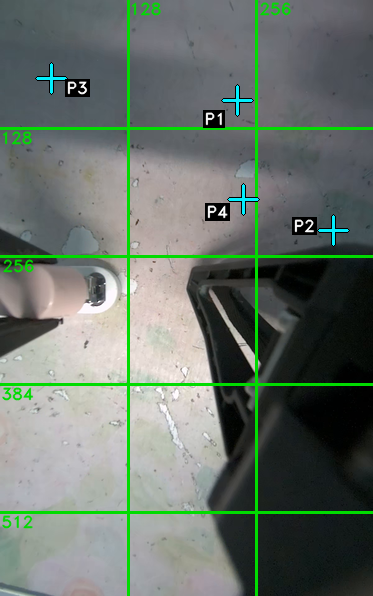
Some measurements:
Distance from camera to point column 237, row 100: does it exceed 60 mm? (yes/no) yes
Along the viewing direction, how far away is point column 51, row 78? 122 mm
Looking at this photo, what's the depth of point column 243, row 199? 121 mm
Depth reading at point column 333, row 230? 120 mm
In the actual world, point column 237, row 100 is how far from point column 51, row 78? 101 mm
